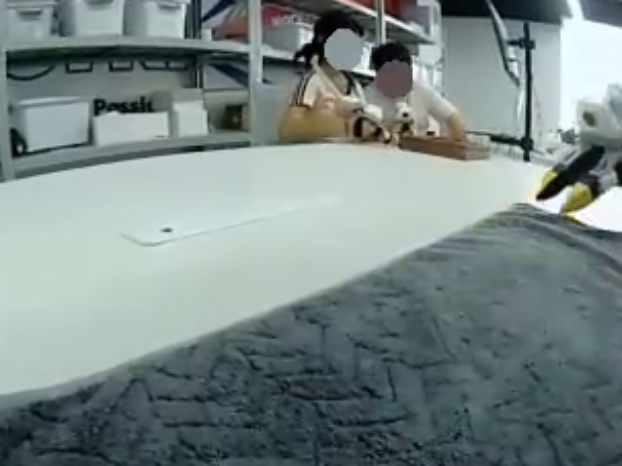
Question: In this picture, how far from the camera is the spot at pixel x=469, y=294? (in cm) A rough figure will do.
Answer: 27 cm.

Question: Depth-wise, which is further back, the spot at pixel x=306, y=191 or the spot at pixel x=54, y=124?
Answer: The spot at pixel x=54, y=124.

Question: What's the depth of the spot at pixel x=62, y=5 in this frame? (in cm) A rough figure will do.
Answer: 168 cm.

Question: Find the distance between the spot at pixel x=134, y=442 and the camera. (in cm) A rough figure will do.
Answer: 12 cm.

